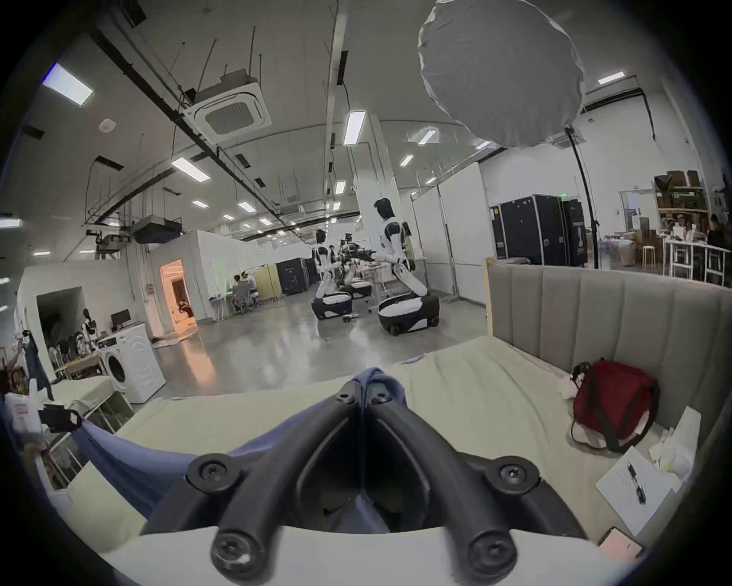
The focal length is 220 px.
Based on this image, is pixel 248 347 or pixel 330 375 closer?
pixel 330 375

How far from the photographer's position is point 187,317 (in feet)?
19.055

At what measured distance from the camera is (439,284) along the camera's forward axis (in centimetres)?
371.0

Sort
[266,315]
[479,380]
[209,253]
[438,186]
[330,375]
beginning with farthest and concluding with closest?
[209,253], [266,315], [438,186], [330,375], [479,380]

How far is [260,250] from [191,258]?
2.691 meters

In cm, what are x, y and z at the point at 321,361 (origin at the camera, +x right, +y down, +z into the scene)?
(-47.7, 72.1, 218.6)

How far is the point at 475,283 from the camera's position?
2.650 metres

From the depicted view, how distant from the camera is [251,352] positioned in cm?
281.7

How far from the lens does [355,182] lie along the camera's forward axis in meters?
5.577

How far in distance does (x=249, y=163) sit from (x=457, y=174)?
6949 millimetres

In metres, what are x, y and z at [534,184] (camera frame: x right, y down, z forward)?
(4.819, -3.110, 4.451)

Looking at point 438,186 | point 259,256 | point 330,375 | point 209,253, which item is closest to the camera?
point 330,375

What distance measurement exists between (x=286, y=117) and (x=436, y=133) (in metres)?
5.088

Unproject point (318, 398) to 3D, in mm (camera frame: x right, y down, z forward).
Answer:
(-185, 410, 769)

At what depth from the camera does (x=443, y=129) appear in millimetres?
5862

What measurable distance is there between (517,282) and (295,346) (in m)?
2.703

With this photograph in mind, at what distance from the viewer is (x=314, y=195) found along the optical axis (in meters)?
8.259

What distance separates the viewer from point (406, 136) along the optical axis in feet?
20.374

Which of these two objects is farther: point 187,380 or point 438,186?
point 438,186

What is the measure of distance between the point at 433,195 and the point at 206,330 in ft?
20.659

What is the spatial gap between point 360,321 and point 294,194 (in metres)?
7.260

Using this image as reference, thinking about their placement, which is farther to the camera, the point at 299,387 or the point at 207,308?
the point at 207,308

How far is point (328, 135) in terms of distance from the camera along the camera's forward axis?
4.416m
